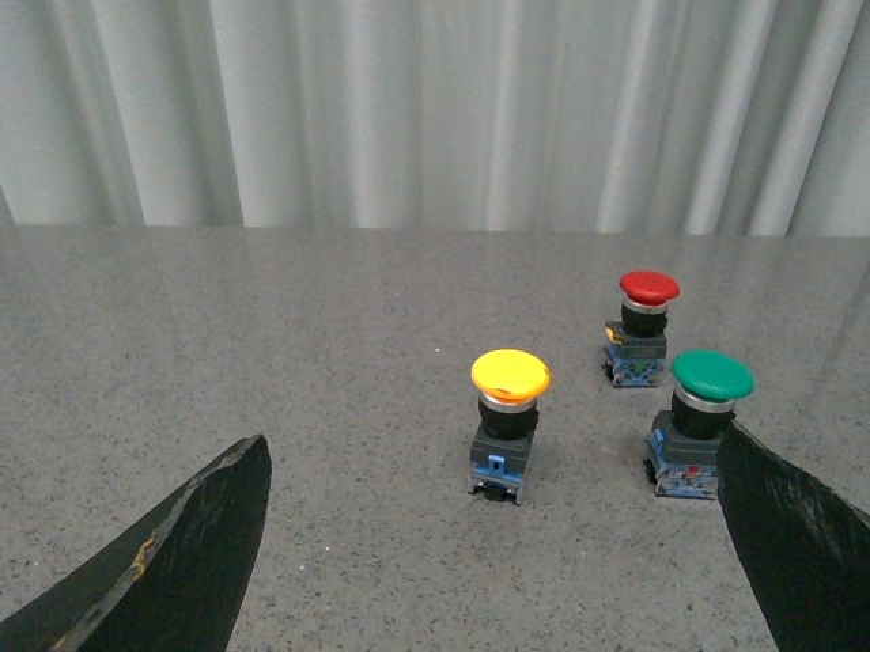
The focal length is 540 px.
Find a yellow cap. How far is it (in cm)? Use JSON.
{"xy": [509, 374], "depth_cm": 26.3}
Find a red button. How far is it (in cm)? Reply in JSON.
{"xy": [647, 288], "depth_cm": 34.4}
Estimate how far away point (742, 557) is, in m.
0.092
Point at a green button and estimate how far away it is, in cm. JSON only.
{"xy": [708, 374], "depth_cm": 25.8}
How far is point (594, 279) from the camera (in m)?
0.544
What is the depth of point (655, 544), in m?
0.262
